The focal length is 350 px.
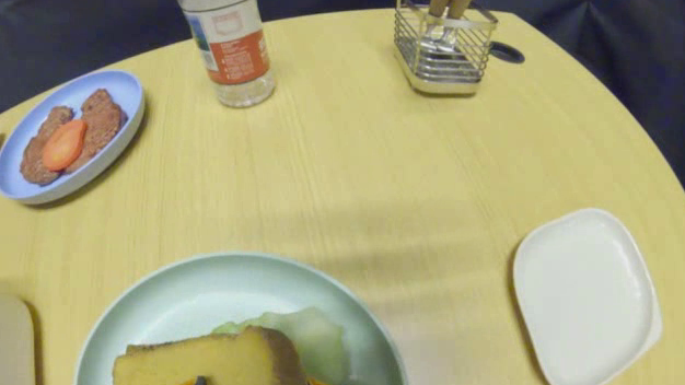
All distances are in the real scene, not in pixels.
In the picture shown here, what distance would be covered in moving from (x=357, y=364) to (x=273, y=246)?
111 mm

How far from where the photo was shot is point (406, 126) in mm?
319

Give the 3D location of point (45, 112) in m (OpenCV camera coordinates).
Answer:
(-0.366, -0.138, 0.322)

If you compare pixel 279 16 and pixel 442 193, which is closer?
pixel 442 193

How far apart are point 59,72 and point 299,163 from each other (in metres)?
0.543

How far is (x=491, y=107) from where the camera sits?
0.340 m

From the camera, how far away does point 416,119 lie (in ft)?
1.069

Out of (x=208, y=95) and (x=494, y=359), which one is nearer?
(x=494, y=359)

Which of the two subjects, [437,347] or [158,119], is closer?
[437,347]

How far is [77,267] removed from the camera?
0.735 feet

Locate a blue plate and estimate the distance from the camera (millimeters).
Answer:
(15, 166), 273 millimeters

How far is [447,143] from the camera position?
1.004ft

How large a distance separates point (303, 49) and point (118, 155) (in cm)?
26.3

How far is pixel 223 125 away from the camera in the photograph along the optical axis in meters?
0.325

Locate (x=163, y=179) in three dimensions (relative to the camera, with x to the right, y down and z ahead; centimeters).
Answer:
(-15.5, -1.6, 28.2)

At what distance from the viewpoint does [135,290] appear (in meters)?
0.188

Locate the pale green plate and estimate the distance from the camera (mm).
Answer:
(158, 314), 195 mm

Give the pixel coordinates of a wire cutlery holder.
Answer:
(444, 41)

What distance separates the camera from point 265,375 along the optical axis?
10.8 centimetres

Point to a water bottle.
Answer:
(223, 13)

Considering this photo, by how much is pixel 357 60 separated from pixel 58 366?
45.9 centimetres
